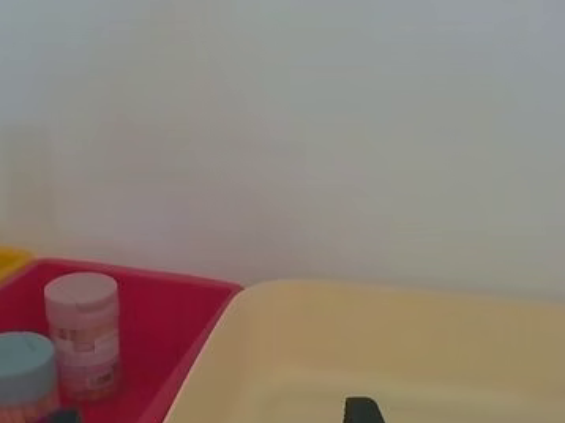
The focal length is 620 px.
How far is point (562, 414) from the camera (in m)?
0.41
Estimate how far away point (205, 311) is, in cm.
45.4
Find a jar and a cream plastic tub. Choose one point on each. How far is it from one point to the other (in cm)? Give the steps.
Jar: pixel (82, 299), depth ~ 40.0 cm
Cream plastic tub: pixel (562, 404), depth ~ 41.0 cm
Offset in the image plane ~ 32.5 cm
Depth offset = 41.0 - 40.0 = 1.0 cm
Straight-line distance = sqrt(offset in the image plane**2 + depth offset**2) = sqrt(32.5**2 + 1.0**2) = 32.5 cm
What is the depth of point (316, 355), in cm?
45.1
